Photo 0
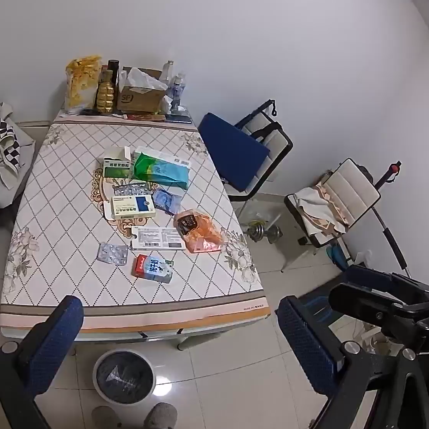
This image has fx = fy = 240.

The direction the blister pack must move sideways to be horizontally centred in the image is right.
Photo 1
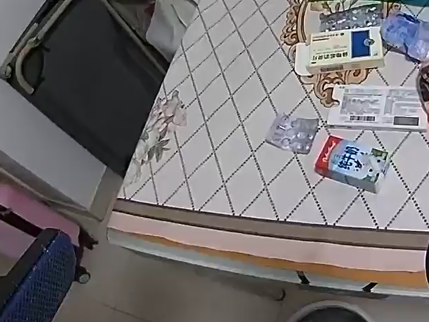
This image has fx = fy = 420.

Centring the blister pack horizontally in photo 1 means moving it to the left.
